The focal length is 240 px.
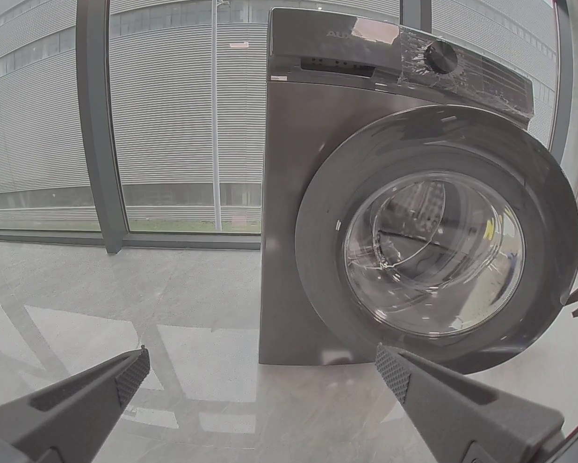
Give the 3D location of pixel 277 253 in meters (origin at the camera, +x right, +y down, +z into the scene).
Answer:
(-0.023, 0.043, 0.481)

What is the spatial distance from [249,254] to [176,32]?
3.692ft

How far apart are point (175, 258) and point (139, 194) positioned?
1.311 feet

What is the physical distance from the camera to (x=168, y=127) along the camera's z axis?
1.01 meters

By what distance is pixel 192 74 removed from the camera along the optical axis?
0.92m

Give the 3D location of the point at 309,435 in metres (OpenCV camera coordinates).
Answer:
(0.065, 0.497, 0.491)

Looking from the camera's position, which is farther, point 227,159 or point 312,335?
point 227,159

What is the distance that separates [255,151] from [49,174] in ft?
3.96

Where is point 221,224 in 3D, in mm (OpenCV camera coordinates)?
(-358, -38, 1260)

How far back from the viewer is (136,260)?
3.509ft

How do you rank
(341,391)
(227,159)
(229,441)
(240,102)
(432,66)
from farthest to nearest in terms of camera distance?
(227,159), (240,102), (341,391), (229,441), (432,66)

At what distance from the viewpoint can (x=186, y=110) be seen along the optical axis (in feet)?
3.24

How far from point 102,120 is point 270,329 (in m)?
1.17

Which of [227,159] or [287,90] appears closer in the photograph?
[287,90]

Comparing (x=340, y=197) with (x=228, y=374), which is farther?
(x=228, y=374)

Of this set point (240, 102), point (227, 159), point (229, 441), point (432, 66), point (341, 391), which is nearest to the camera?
point (432, 66)

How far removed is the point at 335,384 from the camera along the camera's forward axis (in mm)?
629

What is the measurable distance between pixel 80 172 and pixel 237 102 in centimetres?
92.1

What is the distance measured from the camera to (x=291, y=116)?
370 mm

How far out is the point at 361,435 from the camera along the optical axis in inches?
19.46

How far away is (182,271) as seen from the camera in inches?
40.87

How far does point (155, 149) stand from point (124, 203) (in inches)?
14.32

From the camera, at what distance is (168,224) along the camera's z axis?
1226mm
